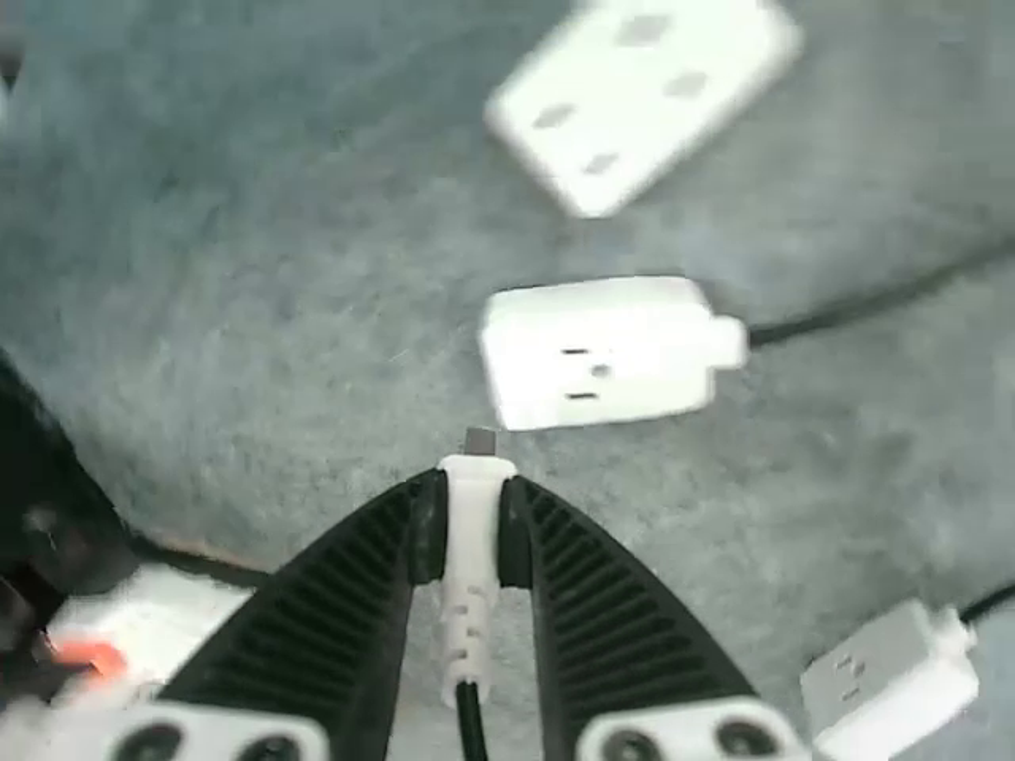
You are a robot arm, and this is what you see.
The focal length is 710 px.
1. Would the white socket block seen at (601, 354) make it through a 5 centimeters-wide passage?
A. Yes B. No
A
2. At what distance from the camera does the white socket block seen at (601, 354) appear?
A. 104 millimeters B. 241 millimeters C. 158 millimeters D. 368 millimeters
C
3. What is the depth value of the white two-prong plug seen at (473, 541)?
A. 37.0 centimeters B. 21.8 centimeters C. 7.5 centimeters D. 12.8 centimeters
D
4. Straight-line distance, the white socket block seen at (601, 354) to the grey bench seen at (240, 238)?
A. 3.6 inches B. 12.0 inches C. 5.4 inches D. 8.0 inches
A
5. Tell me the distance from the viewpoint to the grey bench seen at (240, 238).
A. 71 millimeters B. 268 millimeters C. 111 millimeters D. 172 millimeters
D
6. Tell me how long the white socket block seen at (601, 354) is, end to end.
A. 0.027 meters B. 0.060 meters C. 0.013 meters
B
